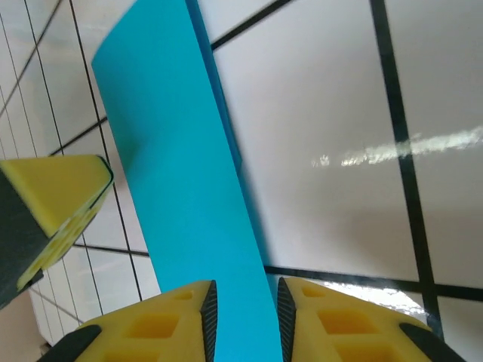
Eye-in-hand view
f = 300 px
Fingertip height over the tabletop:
1.3 inches
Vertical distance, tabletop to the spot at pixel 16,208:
2.9 inches
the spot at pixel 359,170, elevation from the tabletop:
0.0 inches
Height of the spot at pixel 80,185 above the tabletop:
2.0 inches
